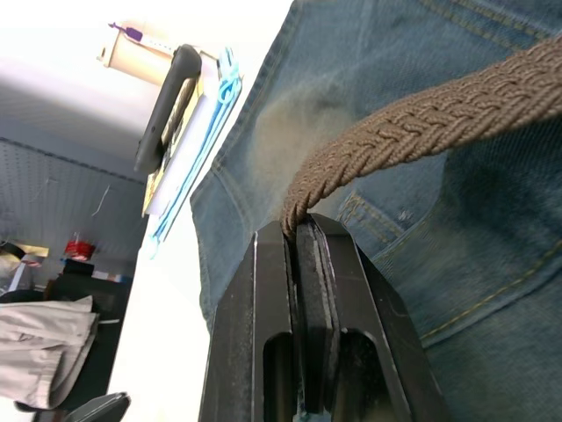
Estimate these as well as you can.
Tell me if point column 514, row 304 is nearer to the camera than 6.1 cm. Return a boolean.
false

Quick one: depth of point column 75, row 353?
110.9 cm

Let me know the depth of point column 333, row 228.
7.9 cm

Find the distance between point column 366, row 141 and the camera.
7.3 cm

